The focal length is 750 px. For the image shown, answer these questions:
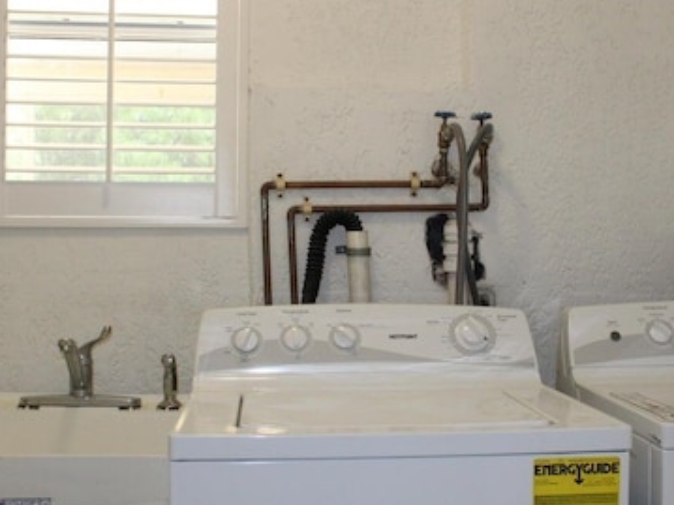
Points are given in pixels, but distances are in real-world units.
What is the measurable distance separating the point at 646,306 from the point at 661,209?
1.53 feet

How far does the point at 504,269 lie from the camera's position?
2049 mm

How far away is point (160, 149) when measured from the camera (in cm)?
203

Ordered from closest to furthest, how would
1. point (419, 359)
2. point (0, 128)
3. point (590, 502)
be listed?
point (590, 502)
point (419, 359)
point (0, 128)

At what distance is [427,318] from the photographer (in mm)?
1660

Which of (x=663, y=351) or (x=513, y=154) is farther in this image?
(x=513, y=154)

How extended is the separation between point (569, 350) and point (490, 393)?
1.00 ft

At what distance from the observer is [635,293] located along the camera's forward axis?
2064 millimetres

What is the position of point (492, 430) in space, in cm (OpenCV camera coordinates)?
(25, 28, 116)

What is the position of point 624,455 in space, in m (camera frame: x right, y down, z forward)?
(0.46, 0.32, 1.15)

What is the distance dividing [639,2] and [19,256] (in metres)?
1.83

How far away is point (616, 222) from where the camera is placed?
6.78ft

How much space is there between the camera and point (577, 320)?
1.72 meters

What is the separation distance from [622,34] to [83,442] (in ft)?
5.89

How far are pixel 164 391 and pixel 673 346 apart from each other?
4.00 feet

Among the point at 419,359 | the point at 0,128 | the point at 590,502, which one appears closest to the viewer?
the point at 590,502

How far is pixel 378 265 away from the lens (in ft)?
6.70

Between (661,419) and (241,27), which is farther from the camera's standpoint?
(241,27)

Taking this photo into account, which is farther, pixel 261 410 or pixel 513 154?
pixel 513 154

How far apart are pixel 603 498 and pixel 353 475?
1.29ft

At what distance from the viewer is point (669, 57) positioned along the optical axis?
6.85 feet

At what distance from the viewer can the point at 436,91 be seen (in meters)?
2.04

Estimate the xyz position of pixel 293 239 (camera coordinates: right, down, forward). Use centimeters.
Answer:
(-11, -3, 199)
